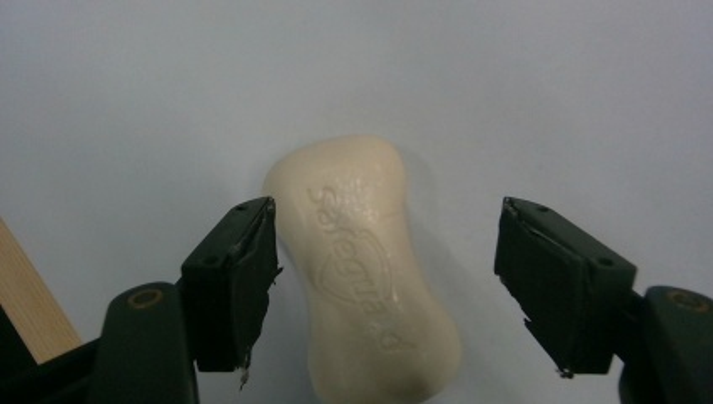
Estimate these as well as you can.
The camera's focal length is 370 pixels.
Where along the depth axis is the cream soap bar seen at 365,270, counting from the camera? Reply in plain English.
The z-distance from the camera to the cream soap bar seen at 365,270 is 0.123 m.
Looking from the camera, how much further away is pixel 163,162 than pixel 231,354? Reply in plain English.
The additional distance from the camera to pixel 163,162, beyond pixel 231,354, is 0.086 m.
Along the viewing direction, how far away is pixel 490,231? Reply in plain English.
The range from the camera to pixel 490,231 is 0.152 m.
